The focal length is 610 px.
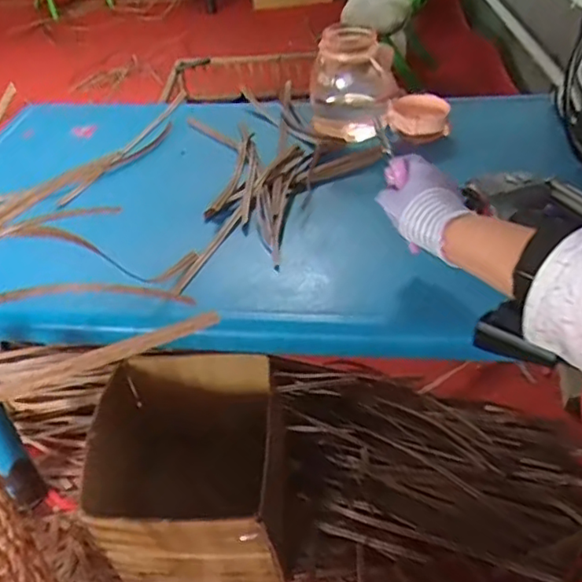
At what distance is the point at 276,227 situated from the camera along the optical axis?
0.713 meters

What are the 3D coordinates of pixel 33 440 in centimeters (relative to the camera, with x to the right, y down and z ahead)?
(-44.2, 25.6, 104.0)

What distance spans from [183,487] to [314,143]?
0.551 m

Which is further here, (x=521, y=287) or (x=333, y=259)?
(x=333, y=259)

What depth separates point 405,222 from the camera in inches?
21.38

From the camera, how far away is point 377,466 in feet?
3.063

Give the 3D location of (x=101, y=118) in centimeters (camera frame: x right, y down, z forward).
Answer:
(-30.8, -28.1, 98.7)

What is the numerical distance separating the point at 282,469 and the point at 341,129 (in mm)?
522

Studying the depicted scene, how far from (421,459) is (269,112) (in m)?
0.586

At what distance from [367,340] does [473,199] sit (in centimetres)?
18.6

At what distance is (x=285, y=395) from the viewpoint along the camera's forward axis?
0.996 metres

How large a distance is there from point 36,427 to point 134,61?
5.562ft

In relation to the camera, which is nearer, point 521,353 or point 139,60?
point 521,353

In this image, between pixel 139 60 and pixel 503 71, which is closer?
pixel 503 71

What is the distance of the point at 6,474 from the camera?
888 mm

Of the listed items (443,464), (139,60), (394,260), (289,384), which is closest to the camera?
(394,260)

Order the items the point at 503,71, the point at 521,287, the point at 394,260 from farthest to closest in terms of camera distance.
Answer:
the point at 503,71 → the point at 394,260 → the point at 521,287

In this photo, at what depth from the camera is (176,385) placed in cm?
90.3

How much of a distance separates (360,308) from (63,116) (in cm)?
63.7

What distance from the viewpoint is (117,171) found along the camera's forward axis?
34.87 inches

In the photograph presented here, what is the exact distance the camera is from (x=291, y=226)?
0.713 m

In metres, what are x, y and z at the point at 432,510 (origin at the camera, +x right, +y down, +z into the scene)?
(0.207, 0.322, 0.888)

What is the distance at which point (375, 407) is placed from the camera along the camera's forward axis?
97.3cm
